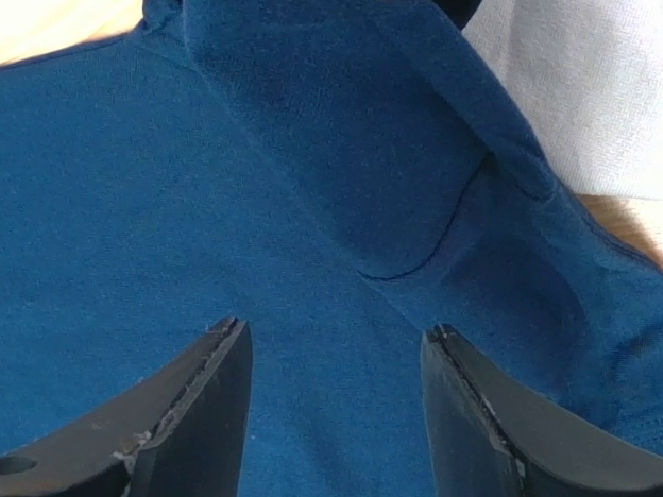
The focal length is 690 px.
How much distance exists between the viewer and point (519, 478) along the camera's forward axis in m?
0.068

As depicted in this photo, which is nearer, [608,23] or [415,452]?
[608,23]

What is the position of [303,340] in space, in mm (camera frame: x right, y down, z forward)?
(-11, 36, 269)

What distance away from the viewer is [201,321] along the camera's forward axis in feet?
0.922

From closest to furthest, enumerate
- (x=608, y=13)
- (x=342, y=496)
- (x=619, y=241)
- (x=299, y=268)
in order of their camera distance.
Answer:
1. (x=608, y=13)
2. (x=619, y=241)
3. (x=299, y=268)
4. (x=342, y=496)

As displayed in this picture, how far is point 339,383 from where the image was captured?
10.64 inches

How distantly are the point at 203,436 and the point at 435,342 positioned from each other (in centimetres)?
4.5

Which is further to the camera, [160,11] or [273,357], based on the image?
[273,357]

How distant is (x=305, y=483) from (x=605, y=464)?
0.238 m

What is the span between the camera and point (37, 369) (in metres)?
0.318

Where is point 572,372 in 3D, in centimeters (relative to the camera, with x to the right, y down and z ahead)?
(8.0, 4.1, 22.6)

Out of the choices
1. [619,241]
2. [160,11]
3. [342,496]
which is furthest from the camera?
[342,496]

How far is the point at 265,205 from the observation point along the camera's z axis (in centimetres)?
25.5

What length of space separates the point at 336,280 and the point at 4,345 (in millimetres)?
170

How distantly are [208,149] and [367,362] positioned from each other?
0.100 meters

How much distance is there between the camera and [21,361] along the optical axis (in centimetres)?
32.0

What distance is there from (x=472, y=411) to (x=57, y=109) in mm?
231

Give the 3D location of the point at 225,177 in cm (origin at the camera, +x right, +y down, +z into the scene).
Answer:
(-3.9, -2.6, 25.6)

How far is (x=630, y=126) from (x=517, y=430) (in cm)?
9.6

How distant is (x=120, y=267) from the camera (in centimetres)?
28.4

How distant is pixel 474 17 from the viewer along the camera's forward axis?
0.534ft

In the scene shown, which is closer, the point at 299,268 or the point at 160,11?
the point at 160,11

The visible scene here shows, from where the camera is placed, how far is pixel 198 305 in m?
0.279
